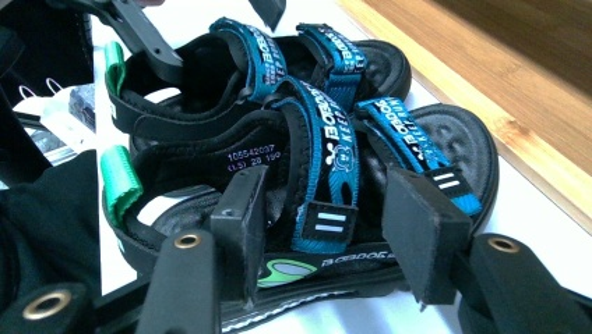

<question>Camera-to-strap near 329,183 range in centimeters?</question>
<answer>9.8</answer>
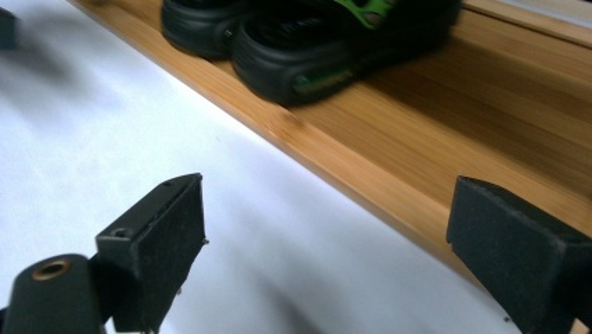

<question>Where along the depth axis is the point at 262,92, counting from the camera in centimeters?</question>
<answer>18.3</answer>
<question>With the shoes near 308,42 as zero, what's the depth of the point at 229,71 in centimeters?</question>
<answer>3.7</answer>
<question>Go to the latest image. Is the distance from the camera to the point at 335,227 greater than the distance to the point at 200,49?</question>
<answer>No</answer>
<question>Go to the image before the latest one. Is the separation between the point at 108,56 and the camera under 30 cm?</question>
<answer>Yes</answer>
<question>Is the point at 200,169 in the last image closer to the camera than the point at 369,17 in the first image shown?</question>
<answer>Yes</answer>
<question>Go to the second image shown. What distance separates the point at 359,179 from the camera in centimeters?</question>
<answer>15.3</answer>
